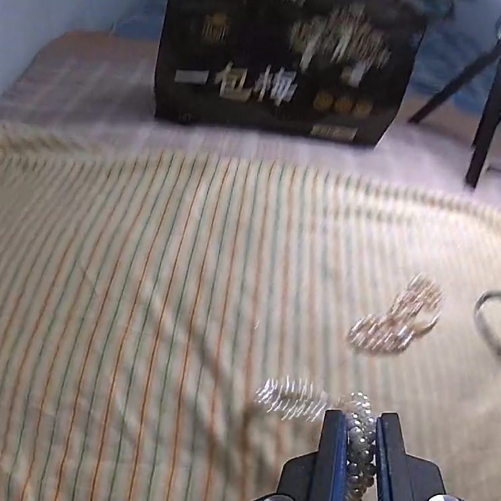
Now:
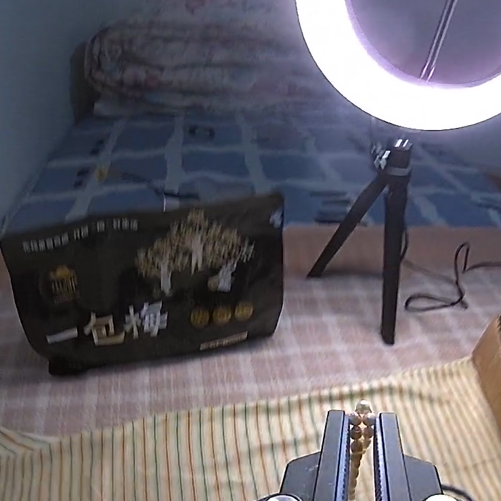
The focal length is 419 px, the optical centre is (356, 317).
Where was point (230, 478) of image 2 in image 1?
[326, 221]
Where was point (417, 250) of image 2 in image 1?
[499, 142]
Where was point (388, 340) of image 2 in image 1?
[472, 184]
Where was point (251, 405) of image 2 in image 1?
[353, 178]
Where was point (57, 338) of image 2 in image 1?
[185, 78]
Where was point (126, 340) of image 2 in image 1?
[250, 100]
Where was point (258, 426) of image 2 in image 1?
[356, 196]
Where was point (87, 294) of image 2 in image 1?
[232, 46]
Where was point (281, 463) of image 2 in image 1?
[374, 228]
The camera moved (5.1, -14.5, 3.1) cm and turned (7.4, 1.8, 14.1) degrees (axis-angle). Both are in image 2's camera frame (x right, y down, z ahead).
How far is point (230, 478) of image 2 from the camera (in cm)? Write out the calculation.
In image 1: (326, 221)
Lens distortion: too large to triangulate
Depth by eye: about 29.2 cm
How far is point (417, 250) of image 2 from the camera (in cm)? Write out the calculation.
In image 1: (499, 142)
Lens distortion: too large to triangulate
Depth by eye: about 59.2 cm
